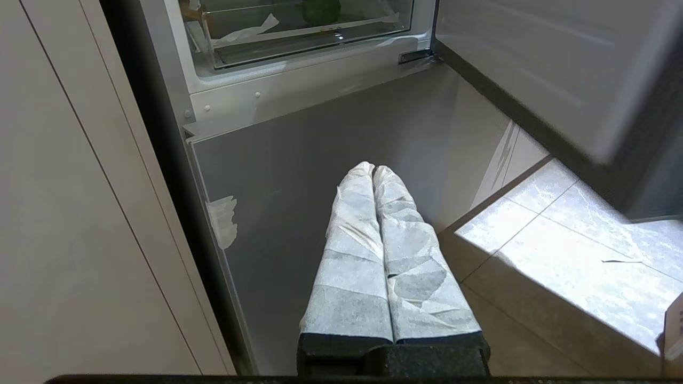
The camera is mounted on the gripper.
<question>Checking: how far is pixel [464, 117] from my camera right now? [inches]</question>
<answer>41.4 in</answer>
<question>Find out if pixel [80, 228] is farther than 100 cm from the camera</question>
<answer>no</answer>
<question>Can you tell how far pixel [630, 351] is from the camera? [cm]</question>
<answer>104.2 cm</answer>
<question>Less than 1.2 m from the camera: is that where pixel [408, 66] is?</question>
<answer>yes</answer>
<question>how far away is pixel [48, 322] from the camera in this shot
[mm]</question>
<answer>524 mm</answer>
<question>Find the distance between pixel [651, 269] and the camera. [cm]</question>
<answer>129.2 cm</answer>
